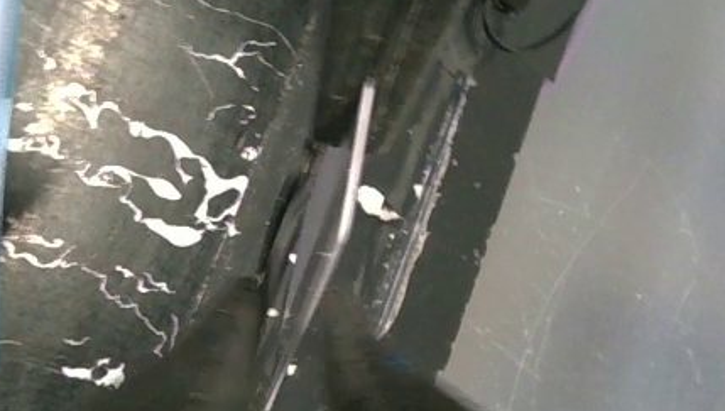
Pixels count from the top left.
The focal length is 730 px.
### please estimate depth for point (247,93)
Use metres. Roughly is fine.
0.32 metres.

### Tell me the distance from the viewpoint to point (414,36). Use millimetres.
103 millimetres.

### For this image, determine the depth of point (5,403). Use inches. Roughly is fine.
Maybe 10 inches.

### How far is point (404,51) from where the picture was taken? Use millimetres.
Approximately 105 millimetres.

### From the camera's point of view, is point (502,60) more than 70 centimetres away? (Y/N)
N

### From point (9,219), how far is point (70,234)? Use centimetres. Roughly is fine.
About 2 centimetres, straight-line.

